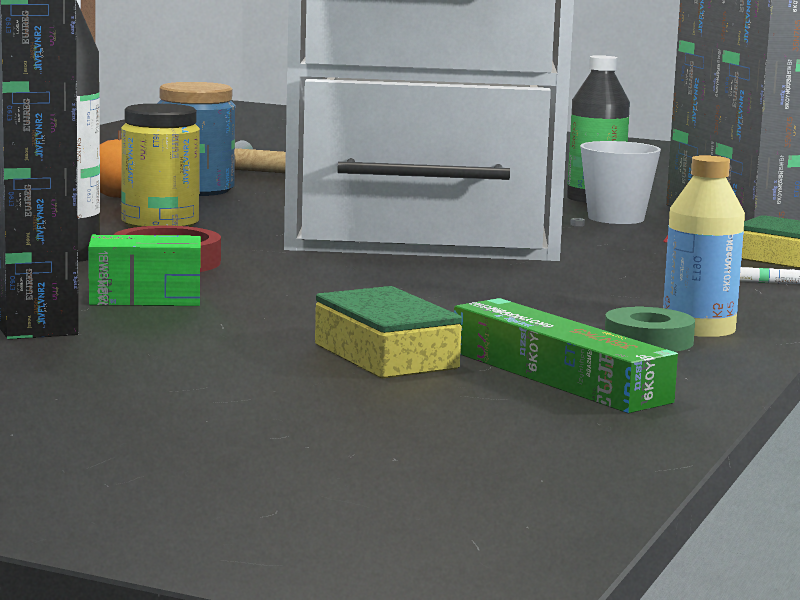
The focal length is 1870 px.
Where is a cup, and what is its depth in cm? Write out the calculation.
Position in the image: (618, 180)
Edges: (584, 182), (652, 182)
Apparent size = 652 − 584 = 68 px
True size ≈ 7.0 cm
Depth = focal length × true size ÷ apparent size = 1870 × 7.0 ÷ 68 = 192.5 cm
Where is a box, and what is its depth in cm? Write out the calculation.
Position in the image: (144, 270)
Edges: (89, 270), (199, 270)
Apparent size = 199 − 89 = 110 px
True size ≈ 8.9 cm
Depth = focal length × true size ÷ apparent size = 1870 × 8.9 ÷ 110 = 151.3 cm
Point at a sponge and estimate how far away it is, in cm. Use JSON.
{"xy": [388, 331], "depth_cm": 134.1}
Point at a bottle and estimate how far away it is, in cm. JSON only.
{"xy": [596, 118], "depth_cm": 202.7}
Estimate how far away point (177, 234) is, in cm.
172.8
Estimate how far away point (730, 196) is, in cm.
148.7
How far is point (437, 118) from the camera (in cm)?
171.6
